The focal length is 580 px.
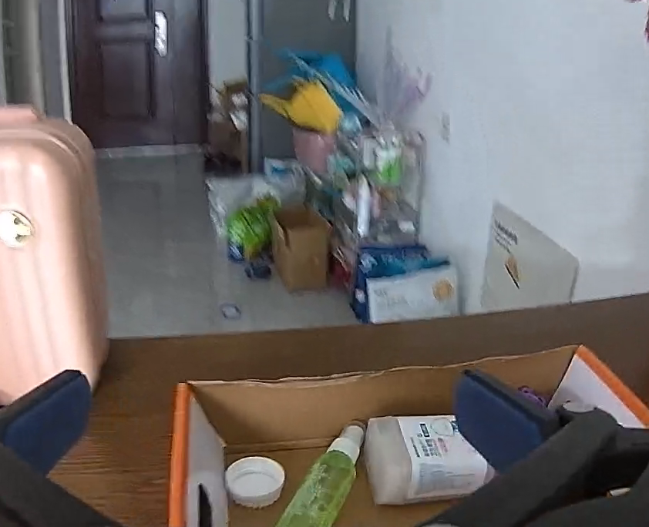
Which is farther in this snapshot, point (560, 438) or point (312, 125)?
point (312, 125)

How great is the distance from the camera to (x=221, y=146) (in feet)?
13.707

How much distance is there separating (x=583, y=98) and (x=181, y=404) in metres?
1.119

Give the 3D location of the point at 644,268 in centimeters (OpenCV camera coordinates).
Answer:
(62.3, 1.7, 99.8)

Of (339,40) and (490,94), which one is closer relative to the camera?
(490,94)

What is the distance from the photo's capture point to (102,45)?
412.5 cm

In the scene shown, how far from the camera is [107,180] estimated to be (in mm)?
3823

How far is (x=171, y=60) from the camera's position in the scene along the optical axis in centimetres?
430.0

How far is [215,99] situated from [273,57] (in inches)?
69.37

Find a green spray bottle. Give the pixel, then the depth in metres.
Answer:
[322, 478], 0.369 metres

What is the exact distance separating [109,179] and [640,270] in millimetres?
3579

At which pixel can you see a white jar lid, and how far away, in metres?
(253, 480), 0.386 metres

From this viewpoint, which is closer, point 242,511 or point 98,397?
point 242,511

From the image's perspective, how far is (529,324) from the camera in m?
0.633

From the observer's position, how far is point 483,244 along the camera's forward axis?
1680mm

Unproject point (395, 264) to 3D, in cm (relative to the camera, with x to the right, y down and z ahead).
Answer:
(24.7, 0.5, 199.5)

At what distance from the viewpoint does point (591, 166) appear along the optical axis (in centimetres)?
114.9

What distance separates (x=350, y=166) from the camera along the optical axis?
2.194 metres

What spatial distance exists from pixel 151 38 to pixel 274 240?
8.756ft
